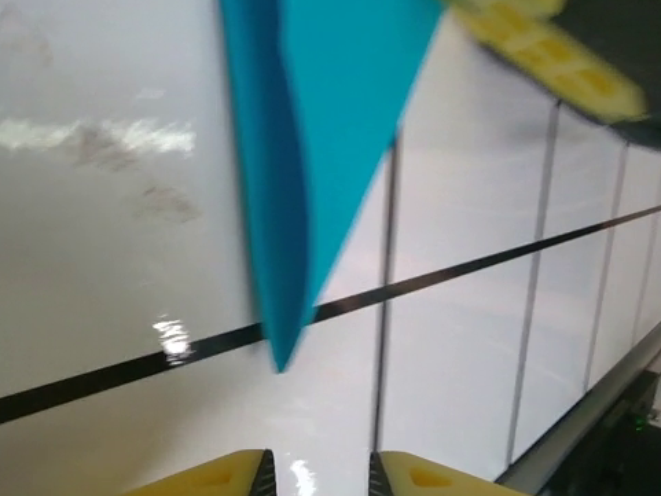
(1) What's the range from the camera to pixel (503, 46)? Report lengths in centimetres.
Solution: 13.9
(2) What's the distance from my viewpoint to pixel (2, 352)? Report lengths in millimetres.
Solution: 73
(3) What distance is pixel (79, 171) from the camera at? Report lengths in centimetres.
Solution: 7.8
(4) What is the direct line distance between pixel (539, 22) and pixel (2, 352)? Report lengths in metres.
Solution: 0.111
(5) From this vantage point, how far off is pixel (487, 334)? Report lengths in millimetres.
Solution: 193
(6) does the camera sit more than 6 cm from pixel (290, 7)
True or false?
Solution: True.
